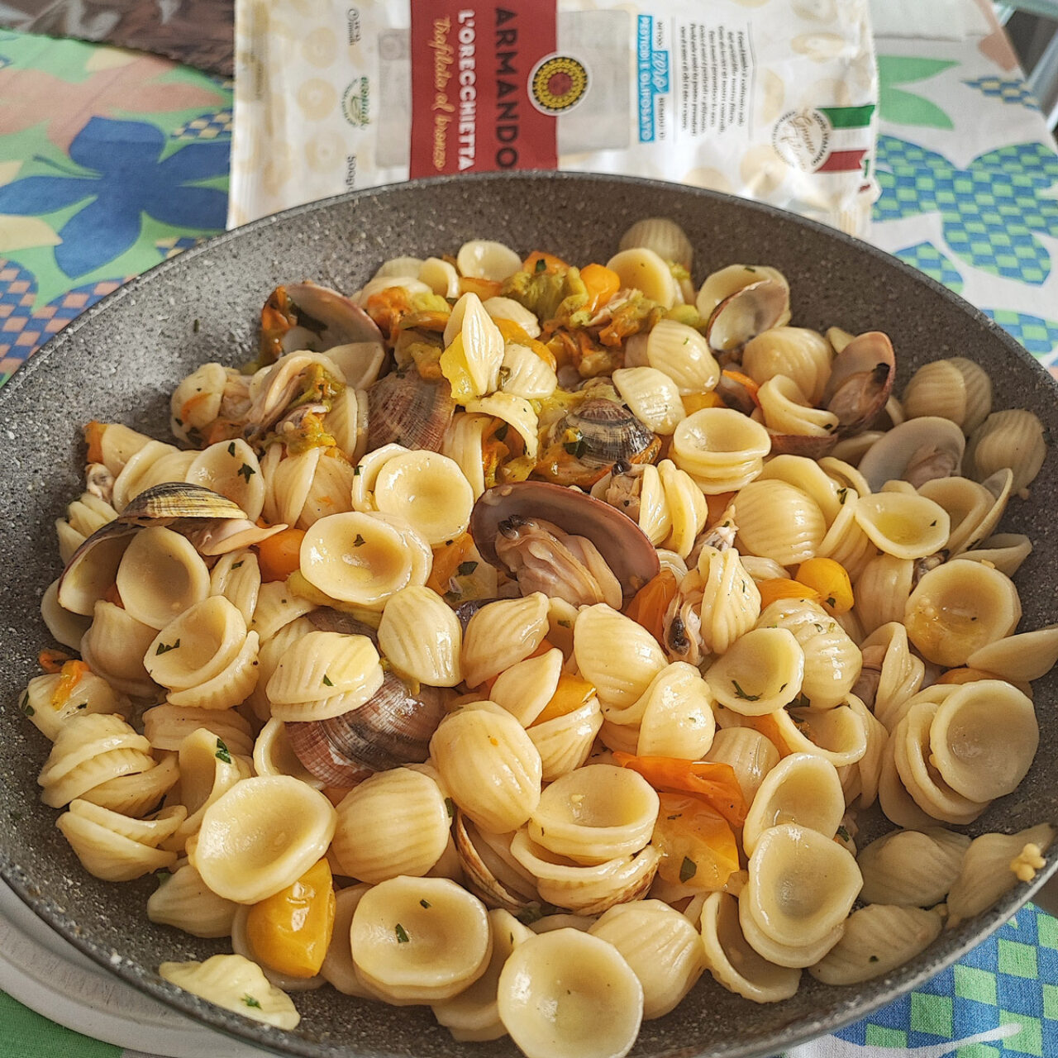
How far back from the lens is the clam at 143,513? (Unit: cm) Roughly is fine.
28 cm
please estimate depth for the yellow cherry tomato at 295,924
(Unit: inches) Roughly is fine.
10 in
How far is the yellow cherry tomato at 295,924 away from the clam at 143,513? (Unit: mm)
87 mm
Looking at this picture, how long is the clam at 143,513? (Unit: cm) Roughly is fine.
4 cm
